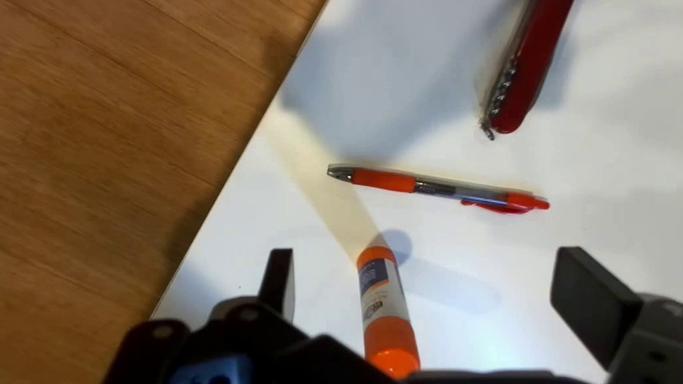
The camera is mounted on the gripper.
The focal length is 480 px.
How far back from the lens is point (142, 83), in cm?
Answer: around 103.6cm
Find the depth of point (500, 341). Measure in cm.
Answer: around 36.2cm
I'm wondering how far point (75, 301) is from the thin red pen located at (437, 190). Measure in cm.
Answer: around 122.7cm
Is it the case that the thin red pen located at (437, 190) is closer to the camera than point (75, 301)? Reply YES or NO.
Answer: YES
distance camera point (407, 249)
Measure in cm.
Answer: around 33.2cm
How much distance separates the camera from point (453, 86), in cm?
Answer: around 29.4cm
what depth is point (100, 259) at
Measure in cm.
Answer: around 118.8cm
How much is the distance from point (453, 86) to point (100, 259), in cm?
Answer: around 114.1cm
